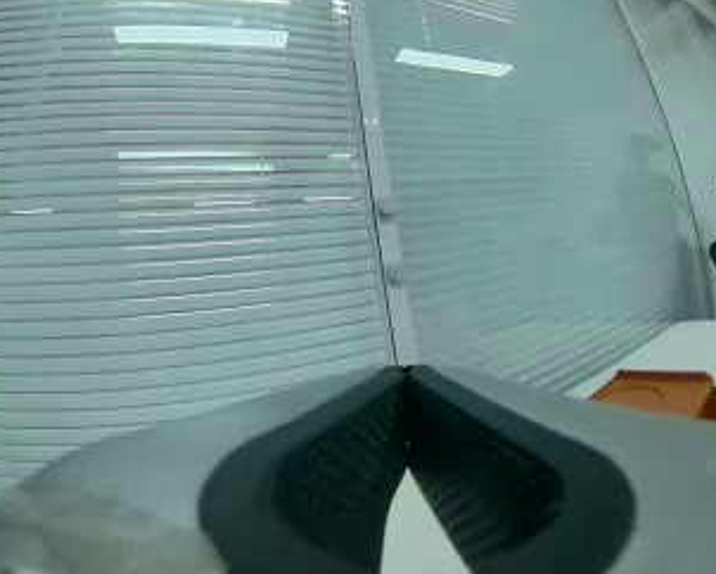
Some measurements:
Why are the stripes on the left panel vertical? The stripes on the left panel are not vertical; they run roughly horizontally.
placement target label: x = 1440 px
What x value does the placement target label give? The placement target label gives an x value of 1440 px.
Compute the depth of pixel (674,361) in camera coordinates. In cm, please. 58.1 centimeters.
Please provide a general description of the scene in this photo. The photo shows a dark gripper with two fingers meeting at their tips in the foreground. Behind it are large glass-like panels with horizontal stripes and bright reflections, divided by a pale upright strip. An orange object rests on a white surface at the right.
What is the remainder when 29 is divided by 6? The remainder is five.
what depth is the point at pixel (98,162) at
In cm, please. 41.2 centimeters.
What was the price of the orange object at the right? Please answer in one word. Unknown
